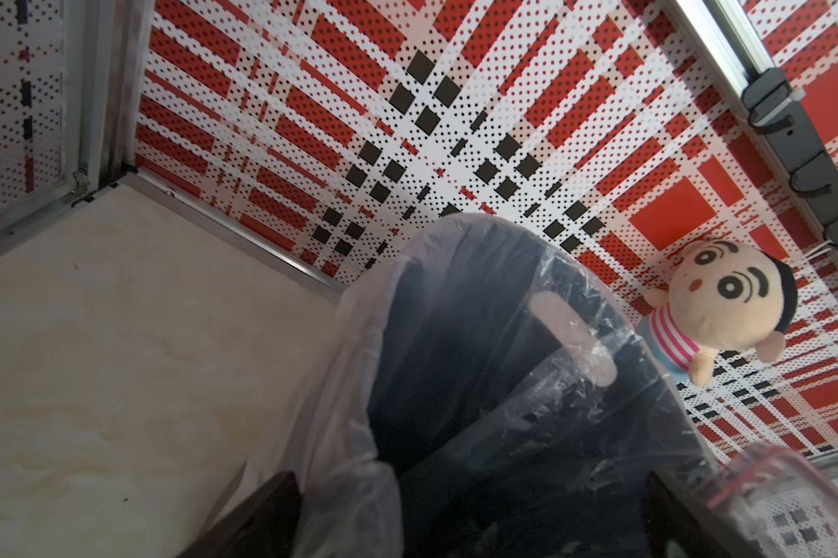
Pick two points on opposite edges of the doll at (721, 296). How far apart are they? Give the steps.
True size ≈ 15.2 cm
Edge pixels: (697, 385), (736, 243)
Apparent size = √((736 - 697)² + (385 - 243)²) = 147 px
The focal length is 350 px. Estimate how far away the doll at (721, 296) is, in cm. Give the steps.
Depth = focal length × true size / apparent size = 350 × 15.2 / 147 = 36.2 cm
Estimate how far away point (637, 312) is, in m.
0.520
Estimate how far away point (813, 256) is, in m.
0.431
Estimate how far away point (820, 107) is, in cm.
32.5
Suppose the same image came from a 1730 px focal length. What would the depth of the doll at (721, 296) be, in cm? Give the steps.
Depth = focal length × true size / apparent size = 1730 × 15.2 / 147 = 178.9 cm
